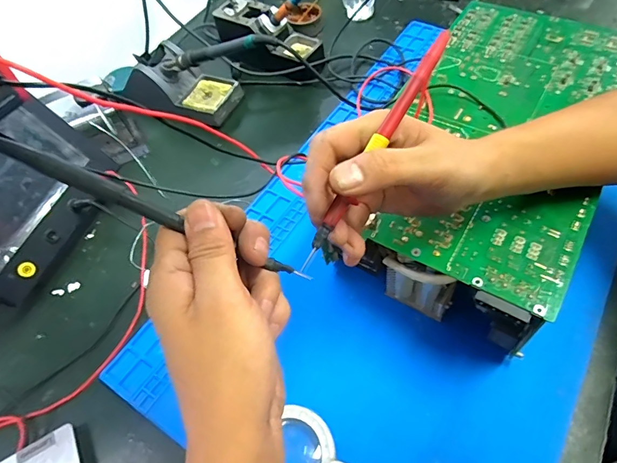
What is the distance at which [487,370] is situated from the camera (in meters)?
0.366

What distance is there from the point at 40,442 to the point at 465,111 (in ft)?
1.679

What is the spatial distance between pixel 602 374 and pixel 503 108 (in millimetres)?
268

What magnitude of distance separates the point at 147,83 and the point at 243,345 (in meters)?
0.550

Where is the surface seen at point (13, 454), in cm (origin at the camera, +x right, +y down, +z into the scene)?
(-26.6, 20.2, 38.7)

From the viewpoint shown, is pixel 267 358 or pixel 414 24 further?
pixel 414 24

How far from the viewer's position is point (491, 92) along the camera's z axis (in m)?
0.403

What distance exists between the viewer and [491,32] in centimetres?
46.3

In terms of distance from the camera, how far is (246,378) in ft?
0.586

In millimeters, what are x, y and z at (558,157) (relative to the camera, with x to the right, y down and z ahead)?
(175, -52, 268)

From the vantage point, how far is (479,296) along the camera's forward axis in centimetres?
28.9

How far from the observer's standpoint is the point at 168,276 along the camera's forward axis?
0.202m

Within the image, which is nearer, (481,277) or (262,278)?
(262,278)

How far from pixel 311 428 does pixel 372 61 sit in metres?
0.555

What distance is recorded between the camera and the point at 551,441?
1.067ft

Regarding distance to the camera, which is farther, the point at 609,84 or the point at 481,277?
the point at 609,84

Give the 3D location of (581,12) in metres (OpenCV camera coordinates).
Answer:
(0.485, -0.390, 0.675)

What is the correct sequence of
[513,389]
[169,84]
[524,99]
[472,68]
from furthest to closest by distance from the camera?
1. [169,84]
2. [472,68]
3. [524,99]
4. [513,389]

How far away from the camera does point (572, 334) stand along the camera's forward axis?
36.8 cm

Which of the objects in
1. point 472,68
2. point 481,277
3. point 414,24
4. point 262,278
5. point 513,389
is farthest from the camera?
point 414,24

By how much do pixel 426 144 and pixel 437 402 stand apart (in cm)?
25.7

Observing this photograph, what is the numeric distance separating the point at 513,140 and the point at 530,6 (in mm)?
630

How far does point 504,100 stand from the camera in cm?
39.2
